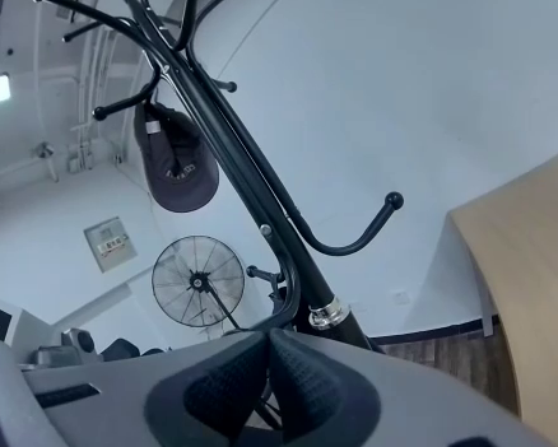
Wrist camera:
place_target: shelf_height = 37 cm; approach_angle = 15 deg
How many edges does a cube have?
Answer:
A cube has 12 edges.
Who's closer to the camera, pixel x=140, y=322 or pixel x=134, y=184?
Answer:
Pixel x=140, y=322
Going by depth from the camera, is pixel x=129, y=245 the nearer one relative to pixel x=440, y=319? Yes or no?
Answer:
No
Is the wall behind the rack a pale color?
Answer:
Yes, the wall behind the rack is pale.
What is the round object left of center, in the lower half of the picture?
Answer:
It is a fan with a round wire cage.
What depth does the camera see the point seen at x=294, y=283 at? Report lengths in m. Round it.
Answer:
Approximately 0.2 m
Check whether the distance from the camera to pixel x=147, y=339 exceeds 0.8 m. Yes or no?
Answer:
Yes
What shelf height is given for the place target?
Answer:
The shelf height given is 37 cm.
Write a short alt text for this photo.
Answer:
Tilted view of a black coat rack indoors
